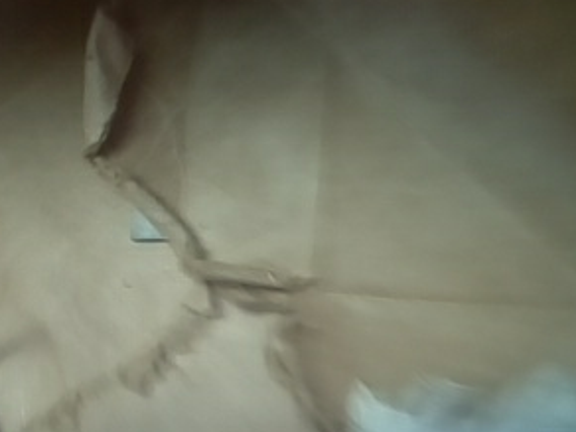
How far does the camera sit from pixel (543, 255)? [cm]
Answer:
about 12.6 cm
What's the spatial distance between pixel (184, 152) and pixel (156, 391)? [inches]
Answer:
about 1.9 in
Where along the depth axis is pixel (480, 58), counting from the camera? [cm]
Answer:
about 13.0 cm
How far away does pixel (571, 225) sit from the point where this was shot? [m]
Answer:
about 0.125 m
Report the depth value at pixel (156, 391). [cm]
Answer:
about 12.1 cm
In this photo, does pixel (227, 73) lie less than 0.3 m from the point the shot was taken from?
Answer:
yep
